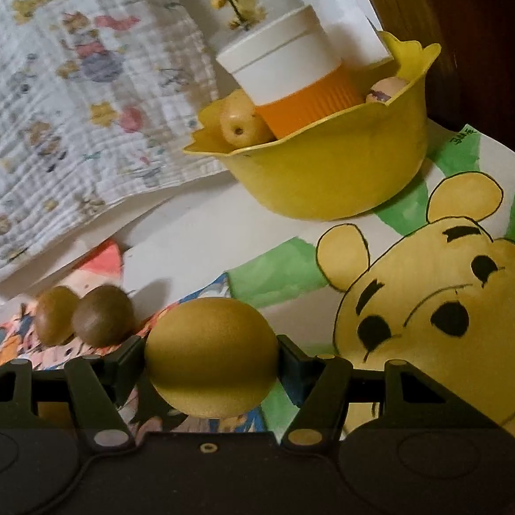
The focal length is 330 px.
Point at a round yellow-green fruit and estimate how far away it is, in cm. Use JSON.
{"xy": [212, 356], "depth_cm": 11.2}
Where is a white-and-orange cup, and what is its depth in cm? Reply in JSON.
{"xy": [293, 87], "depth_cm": 19.0}
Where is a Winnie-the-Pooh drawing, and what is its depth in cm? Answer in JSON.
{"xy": [448, 312], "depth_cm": 14.6}
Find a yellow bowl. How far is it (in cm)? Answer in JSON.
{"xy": [333, 174], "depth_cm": 18.9}
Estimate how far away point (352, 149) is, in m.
0.171
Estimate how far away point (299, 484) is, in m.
0.042
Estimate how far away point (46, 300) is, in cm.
33.3
